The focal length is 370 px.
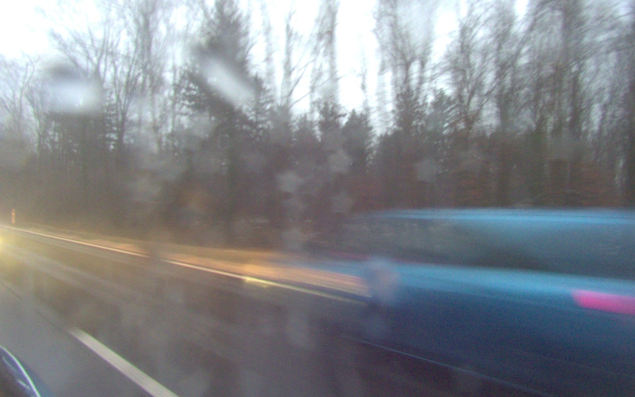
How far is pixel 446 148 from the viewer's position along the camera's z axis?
13.9 meters

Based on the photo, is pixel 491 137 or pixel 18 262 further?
pixel 491 137

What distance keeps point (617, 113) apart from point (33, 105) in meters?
75.6

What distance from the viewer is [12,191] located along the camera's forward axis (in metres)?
57.3

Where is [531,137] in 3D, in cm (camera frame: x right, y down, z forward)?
(1101, -303, 1879)

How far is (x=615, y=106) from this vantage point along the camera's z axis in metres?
31.0

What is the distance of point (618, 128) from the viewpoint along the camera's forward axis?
87.9 ft

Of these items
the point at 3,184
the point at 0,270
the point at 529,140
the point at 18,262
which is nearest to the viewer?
the point at 0,270

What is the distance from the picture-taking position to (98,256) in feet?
35.1

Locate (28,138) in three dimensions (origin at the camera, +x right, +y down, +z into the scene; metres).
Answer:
(-39.09, -7.95, 49.52)

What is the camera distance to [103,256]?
1072 cm

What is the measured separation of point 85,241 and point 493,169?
17.4 meters

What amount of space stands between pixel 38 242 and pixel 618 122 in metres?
36.1

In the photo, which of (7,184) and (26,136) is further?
(26,136)

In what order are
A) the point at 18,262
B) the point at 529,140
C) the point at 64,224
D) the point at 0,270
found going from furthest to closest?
1. the point at 64,224
2. the point at 529,140
3. the point at 18,262
4. the point at 0,270

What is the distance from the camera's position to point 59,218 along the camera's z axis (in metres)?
36.2

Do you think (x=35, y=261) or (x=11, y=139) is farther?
(x=11, y=139)

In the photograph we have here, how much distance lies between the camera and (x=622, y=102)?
101 ft

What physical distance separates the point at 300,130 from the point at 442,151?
23.9 ft

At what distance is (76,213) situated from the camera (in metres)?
39.6

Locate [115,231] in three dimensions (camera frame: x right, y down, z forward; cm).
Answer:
(-1595, 255, 2905)

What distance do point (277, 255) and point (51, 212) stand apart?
3616cm

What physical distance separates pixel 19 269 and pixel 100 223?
1173 inches
